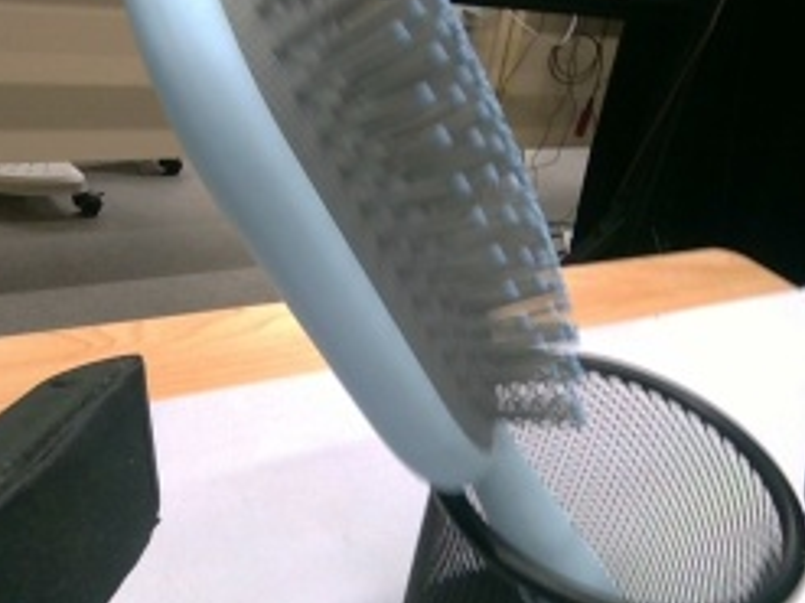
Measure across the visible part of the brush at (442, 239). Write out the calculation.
Actual size ≈ 4.2 cm
Opposite edges: (294, 314), (533, 194)
Size in the image = √((533 - 294)² + (314 - 194)²) = 267 px
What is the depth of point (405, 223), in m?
0.11
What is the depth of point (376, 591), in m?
0.24
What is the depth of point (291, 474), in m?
0.28
